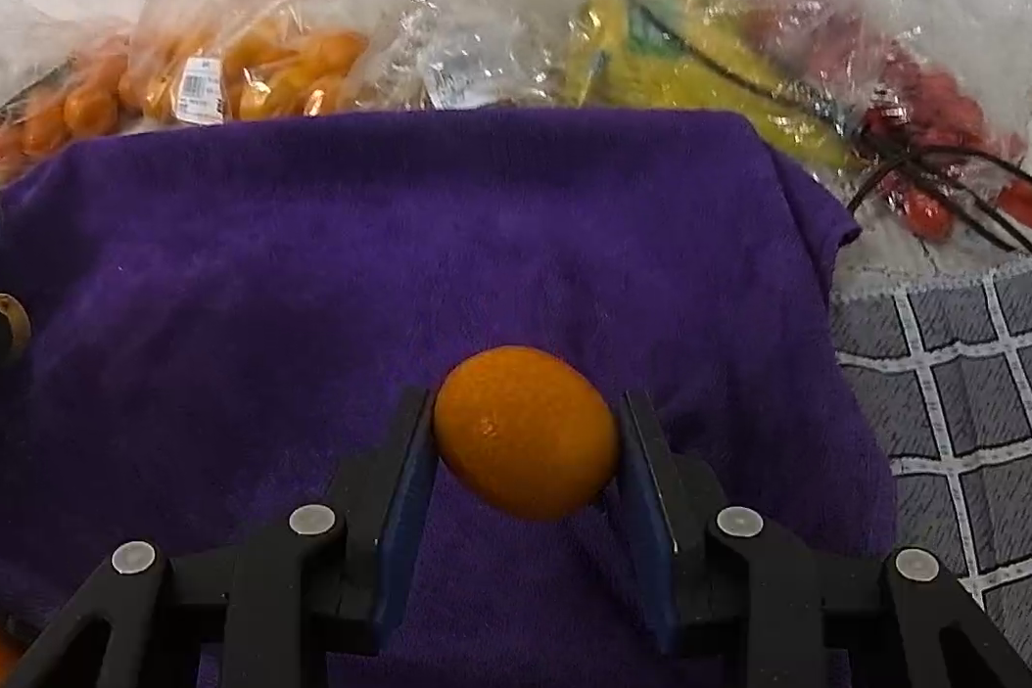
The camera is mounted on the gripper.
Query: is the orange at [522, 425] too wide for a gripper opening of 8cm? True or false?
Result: False.
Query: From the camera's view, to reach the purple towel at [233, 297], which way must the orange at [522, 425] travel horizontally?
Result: Left.
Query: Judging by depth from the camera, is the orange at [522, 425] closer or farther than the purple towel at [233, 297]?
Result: Closer.
